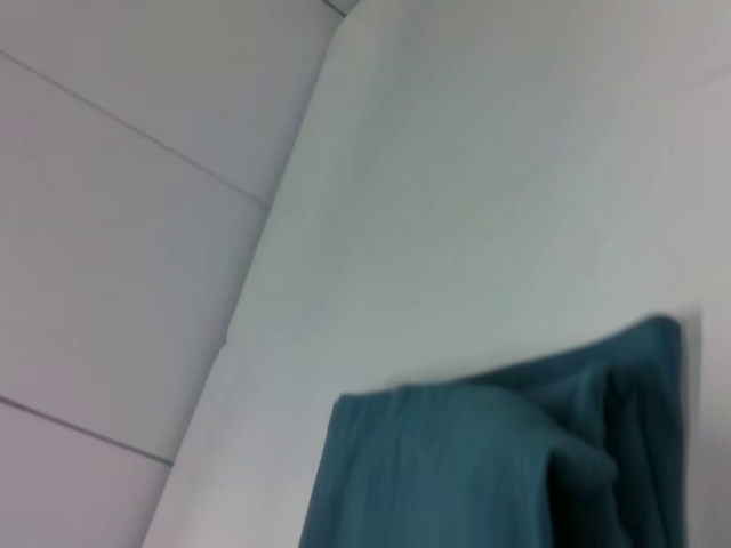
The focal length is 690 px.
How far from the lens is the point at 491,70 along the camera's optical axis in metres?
0.58

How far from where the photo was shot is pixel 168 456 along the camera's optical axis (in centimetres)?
85.4

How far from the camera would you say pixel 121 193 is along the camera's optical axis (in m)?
0.89

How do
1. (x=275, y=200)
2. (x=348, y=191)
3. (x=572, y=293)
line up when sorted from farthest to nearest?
(x=275, y=200)
(x=348, y=191)
(x=572, y=293)

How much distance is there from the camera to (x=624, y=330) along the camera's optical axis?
1.074 feet

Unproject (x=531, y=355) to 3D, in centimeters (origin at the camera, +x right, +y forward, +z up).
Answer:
(8.6, 37.4, -4.3)

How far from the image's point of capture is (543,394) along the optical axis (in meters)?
0.35

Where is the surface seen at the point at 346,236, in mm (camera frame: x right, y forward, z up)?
(-25, 696, 40)

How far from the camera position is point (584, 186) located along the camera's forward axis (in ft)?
1.33

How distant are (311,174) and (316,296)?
26.5 cm

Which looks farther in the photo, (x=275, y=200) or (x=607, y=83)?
(x=275, y=200)

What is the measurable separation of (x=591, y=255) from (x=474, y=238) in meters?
0.12

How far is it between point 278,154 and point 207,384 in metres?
0.37

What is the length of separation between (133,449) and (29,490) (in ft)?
0.39

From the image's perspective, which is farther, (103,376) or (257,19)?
(257,19)

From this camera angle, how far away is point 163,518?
0.78 meters

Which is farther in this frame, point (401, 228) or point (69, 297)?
point (69, 297)

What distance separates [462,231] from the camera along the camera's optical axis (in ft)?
1.64

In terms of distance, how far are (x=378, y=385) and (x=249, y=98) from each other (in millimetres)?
664

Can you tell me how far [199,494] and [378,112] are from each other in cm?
45.6

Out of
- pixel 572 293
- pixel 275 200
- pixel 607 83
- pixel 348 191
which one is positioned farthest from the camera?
pixel 275 200

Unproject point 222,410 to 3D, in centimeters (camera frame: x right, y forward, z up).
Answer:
(-16.8, 77.8, -15.0)

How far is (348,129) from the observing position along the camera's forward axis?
855 millimetres
